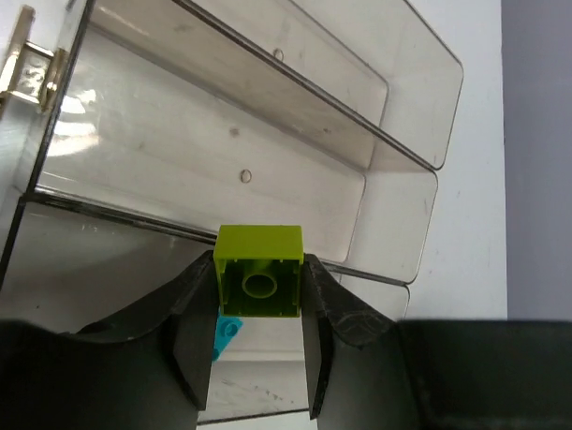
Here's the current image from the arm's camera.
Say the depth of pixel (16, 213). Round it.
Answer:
approximately 6 in
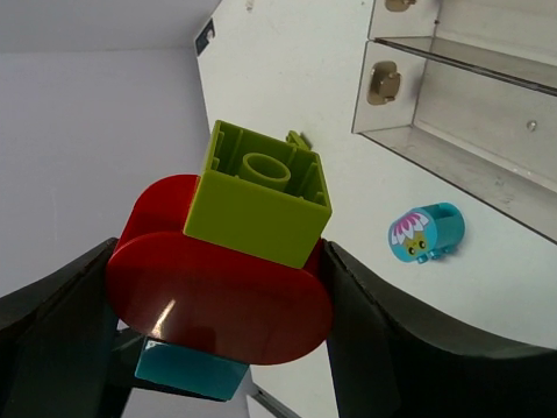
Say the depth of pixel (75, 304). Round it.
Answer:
approximately 4 in
